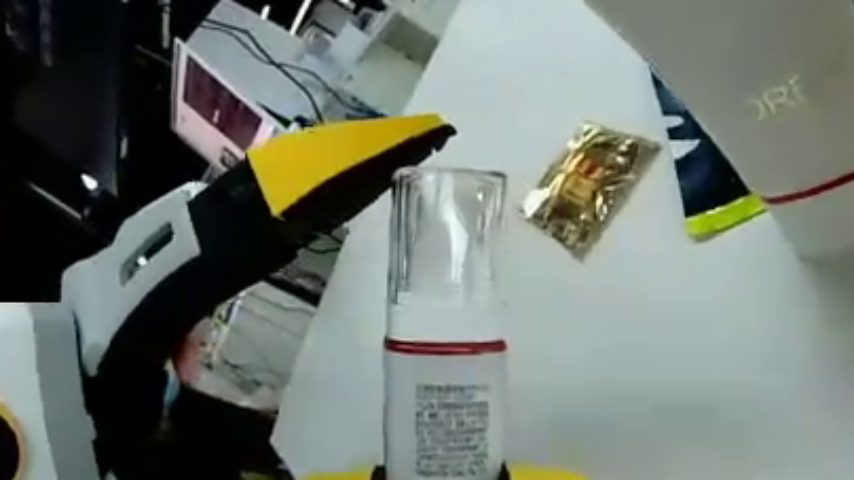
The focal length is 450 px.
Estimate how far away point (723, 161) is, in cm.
13.8
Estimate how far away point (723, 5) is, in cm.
5.2
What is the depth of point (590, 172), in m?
0.21
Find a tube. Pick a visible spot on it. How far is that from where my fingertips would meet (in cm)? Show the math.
Where the fingertips would meet: at (478, 452), depth ≈ 12.8 cm
Tube: at (444, 330), depth ≈ 9.8 cm
Ahead = object depth − fingertip depth = 9.8 − 12.8 = -3.0 cm
Right of the fingertips ≈ -1.0 cm
Down from the fingertips ≈ -4.2 cm
Distance = √(ahead² + right² + down²) = √((-3.0)² + (-1.0)² + (-4.2)²) = 5.3 cm
